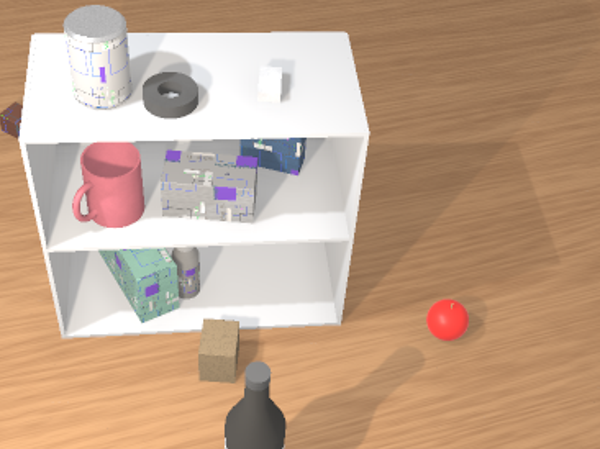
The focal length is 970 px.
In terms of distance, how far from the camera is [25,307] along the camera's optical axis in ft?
5.028

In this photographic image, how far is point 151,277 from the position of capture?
145.2cm

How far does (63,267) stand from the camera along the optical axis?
4.921 feet

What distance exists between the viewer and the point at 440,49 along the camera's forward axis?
2057mm

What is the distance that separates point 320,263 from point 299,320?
12.8 cm

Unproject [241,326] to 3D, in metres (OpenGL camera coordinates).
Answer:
(-0.092, -0.162, -1.523)

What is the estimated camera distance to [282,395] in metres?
1.447

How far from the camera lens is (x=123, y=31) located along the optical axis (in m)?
1.185

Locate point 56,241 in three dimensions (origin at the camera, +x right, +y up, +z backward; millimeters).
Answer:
(-338, -24, -1355)

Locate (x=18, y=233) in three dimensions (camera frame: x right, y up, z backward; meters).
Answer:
(-0.471, -0.016, -1.637)

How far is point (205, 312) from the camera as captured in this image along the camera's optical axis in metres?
1.539

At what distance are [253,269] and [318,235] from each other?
244mm

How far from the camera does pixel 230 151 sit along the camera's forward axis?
150.1 cm

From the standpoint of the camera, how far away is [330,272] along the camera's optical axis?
159.7 cm
